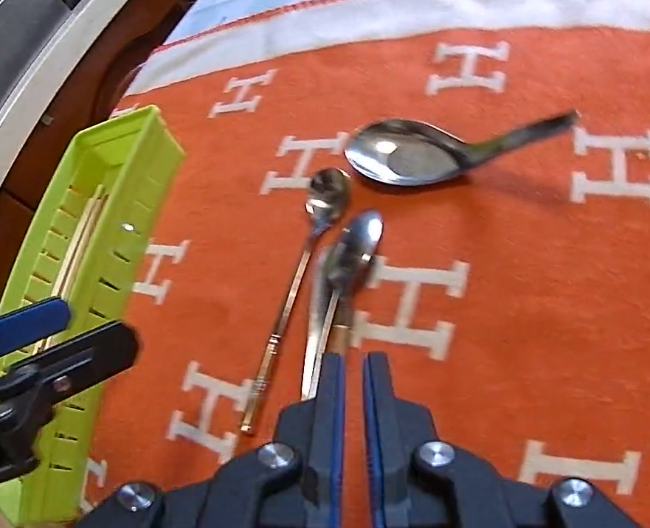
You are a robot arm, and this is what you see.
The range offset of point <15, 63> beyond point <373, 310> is 7.8 inches.
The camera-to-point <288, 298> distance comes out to 8.8 inches.
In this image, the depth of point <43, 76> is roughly 15.4 inches.
